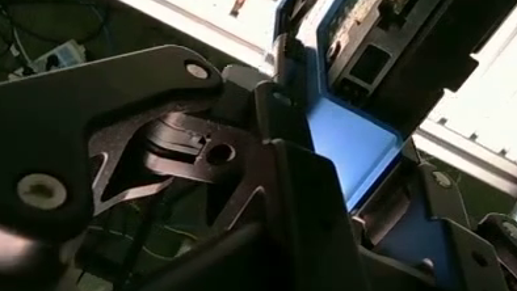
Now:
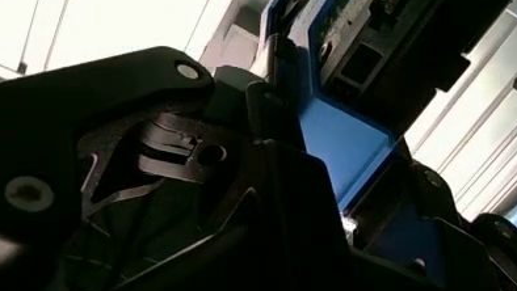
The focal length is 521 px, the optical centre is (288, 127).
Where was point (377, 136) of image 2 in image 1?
moved
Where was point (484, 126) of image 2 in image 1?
out of view
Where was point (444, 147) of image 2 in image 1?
out of view
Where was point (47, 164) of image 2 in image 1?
on the gripper
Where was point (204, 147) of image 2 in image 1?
moved
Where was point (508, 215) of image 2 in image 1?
out of view
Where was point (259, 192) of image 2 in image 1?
on the gripper
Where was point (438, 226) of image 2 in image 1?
on the gripper
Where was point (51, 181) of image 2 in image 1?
on the gripper
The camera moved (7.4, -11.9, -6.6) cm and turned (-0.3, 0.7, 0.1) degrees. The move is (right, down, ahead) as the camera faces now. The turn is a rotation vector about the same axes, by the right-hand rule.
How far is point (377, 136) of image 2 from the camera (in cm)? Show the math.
Same point in image 1: it moved, so can't triangulate
Depth by eye: about 12.6 cm
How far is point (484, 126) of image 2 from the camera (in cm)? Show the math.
Same point in image 1: out of view, so can't triangulate
Depth by eye: about 53.7 cm
